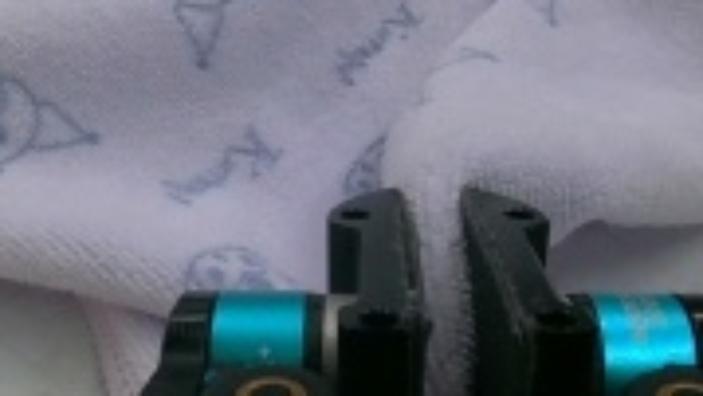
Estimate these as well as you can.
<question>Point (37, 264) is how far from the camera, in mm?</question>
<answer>Looks like 123mm.</answer>
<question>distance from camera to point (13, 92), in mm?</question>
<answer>I'd say 137mm.</answer>
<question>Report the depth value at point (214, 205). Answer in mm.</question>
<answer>Roughly 147mm.</answer>
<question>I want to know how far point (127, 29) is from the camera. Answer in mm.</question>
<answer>Somewhere near 151mm.</answer>
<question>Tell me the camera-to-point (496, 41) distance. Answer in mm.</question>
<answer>Its depth is about 159mm.</answer>
